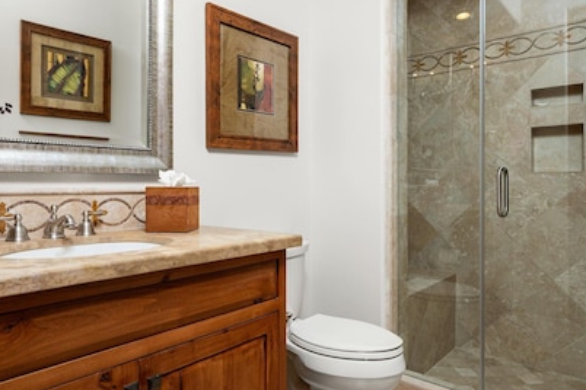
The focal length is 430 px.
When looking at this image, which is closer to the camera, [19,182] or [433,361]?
[19,182]

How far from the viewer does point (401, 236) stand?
2.10m

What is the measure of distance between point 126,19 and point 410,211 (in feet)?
5.05

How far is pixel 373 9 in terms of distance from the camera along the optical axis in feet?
6.76

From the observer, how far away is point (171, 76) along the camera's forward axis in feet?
5.13

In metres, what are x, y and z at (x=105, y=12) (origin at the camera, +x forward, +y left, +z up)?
(1.40, 0.63, 0.62)

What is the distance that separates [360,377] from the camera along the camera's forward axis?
1472 mm

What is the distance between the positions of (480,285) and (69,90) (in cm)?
198

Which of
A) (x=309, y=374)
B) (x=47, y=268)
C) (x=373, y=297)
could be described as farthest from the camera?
(x=373, y=297)

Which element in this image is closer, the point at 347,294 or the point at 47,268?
the point at 47,268

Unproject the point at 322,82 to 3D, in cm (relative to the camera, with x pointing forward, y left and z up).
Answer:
(224, -15, 60)

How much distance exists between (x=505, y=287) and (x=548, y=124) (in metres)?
0.90

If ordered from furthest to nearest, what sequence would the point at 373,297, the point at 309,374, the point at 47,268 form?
the point at 373,297
the point at 309,374
the point at 47,268

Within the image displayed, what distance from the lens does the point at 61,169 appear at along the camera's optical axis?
1.27 meters

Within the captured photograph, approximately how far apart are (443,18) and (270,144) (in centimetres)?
112

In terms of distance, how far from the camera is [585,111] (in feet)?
7.23

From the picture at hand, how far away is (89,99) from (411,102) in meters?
1.52

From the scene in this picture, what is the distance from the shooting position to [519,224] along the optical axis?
236 centimetres

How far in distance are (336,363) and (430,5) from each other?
5.92 feet

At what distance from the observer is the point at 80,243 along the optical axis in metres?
1.19

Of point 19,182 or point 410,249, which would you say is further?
point 410,249

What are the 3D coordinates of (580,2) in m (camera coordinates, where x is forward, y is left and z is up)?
(2.14, -1.42, 0.95)

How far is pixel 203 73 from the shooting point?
1719 mm
